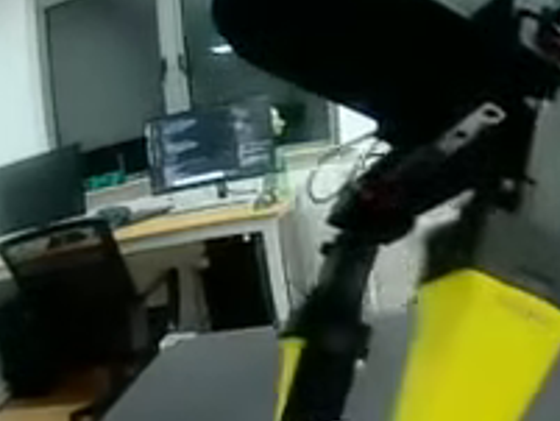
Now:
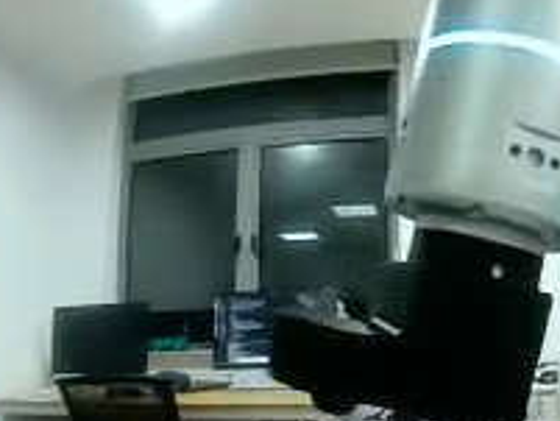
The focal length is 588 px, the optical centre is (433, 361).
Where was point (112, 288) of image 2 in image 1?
[42, 135]
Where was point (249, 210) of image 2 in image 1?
[172, 31]
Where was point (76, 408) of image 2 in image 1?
[20, 271]
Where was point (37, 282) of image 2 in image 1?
out of view
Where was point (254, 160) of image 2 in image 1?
out of view
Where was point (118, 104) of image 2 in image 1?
out of view
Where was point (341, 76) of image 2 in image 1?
out of view
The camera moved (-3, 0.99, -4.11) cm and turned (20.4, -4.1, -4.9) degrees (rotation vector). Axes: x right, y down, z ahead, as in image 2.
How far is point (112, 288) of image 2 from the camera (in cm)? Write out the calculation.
Match in image 1: (42, 135)
Lens distortion: too large to triangulate
Depth ≈ 303.9 cm
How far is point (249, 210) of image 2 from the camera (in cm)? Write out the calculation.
Match in image 1: (172, 31)
Lens distortion: too large to triangulate
Depth ≈ 301.2 cm
